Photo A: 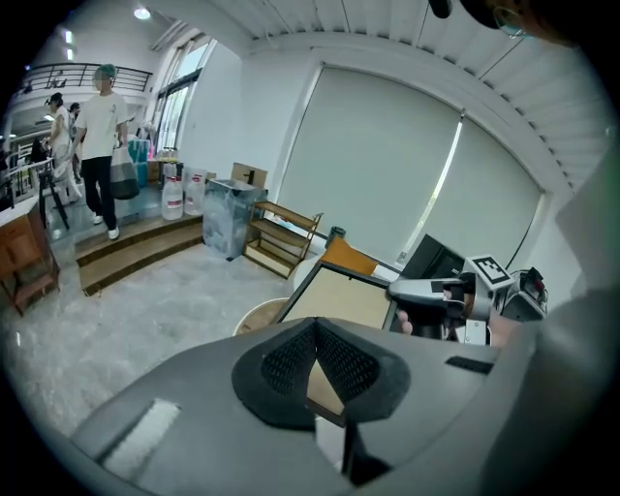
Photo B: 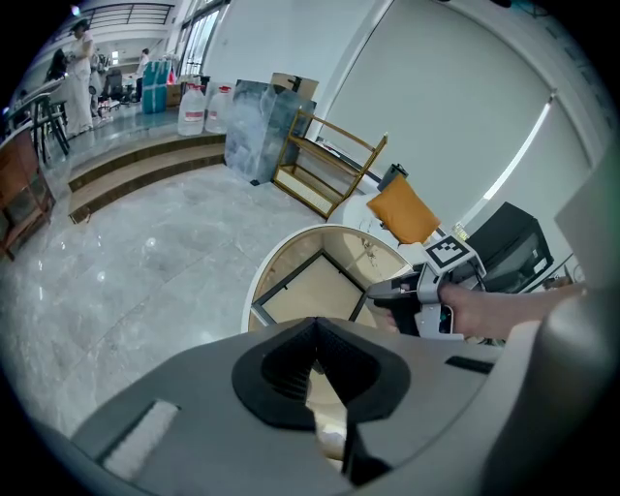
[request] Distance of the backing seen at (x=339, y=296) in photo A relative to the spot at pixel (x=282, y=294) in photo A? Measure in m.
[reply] 1.27
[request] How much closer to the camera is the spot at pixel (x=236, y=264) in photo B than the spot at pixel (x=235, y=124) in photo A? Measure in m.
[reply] 0.77
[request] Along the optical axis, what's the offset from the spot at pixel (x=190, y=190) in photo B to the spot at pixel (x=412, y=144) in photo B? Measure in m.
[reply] 0.13
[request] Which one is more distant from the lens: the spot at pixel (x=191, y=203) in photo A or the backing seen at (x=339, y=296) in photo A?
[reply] spot at pixel (x=191, y=203) in photo A
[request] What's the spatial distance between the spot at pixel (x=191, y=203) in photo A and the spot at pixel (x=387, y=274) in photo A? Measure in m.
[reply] 2.65
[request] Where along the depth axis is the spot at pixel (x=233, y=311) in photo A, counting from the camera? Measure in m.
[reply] 1.03
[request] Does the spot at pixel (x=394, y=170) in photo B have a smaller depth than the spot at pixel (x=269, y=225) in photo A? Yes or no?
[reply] yes
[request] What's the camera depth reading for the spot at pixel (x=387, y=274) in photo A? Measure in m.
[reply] 1.61
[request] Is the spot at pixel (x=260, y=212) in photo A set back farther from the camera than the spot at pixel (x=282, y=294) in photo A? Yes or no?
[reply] yes
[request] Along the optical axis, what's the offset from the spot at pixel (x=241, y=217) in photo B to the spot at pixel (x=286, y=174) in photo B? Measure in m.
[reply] 0.28
